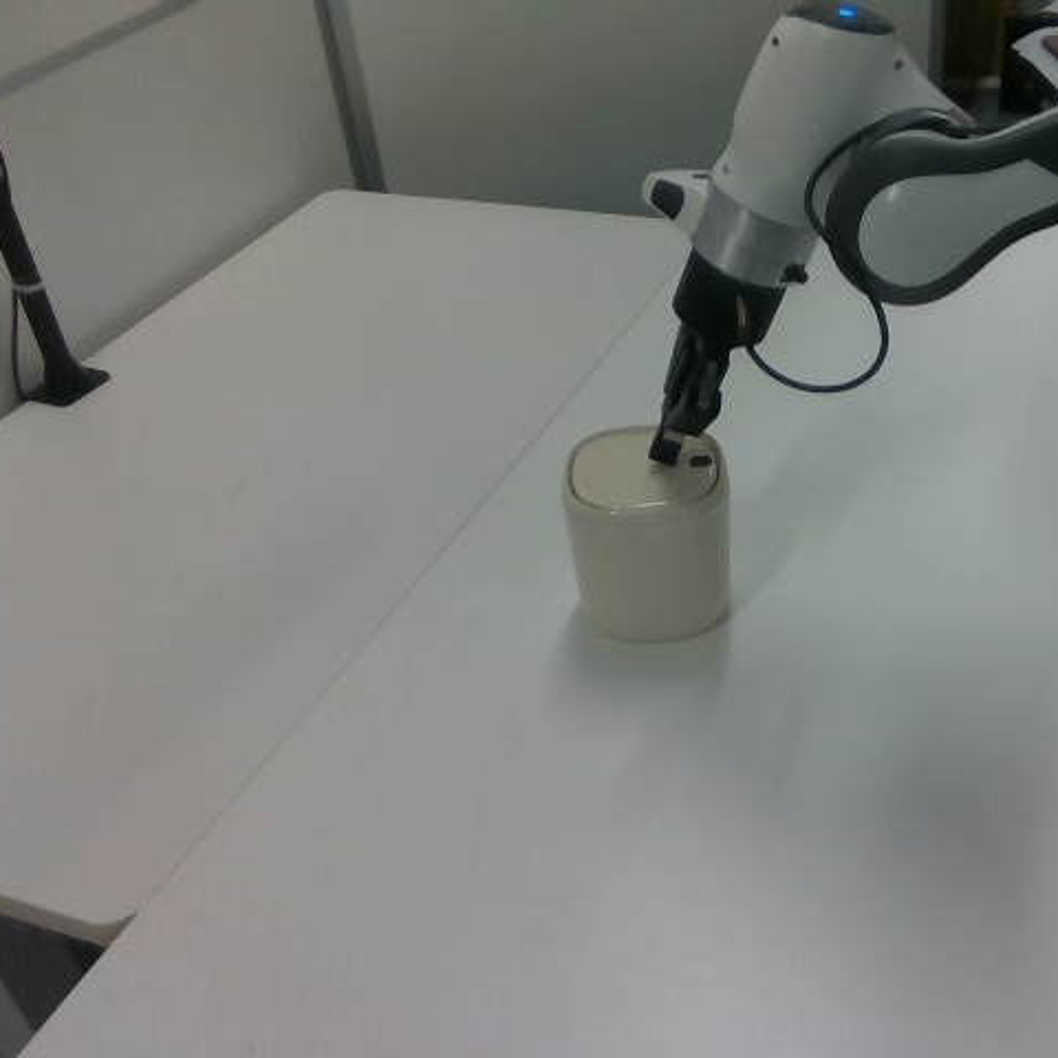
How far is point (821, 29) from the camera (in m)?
0.835
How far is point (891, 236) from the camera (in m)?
0.796
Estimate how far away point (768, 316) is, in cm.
95.6
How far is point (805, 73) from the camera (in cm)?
84.4
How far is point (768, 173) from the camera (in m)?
0.882
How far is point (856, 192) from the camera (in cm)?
80.4
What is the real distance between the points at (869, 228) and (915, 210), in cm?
2.9
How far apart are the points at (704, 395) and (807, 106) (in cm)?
21.5
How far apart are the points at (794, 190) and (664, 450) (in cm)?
23.9
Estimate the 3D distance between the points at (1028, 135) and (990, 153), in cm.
2.3
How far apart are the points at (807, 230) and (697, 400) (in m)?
0.142
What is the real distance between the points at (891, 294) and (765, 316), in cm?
14.3
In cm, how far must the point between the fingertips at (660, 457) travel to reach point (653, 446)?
1.7
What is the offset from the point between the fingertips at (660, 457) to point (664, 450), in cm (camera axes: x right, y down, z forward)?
0.4, -0.4, -2.0
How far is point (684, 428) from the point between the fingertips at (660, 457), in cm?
5.9
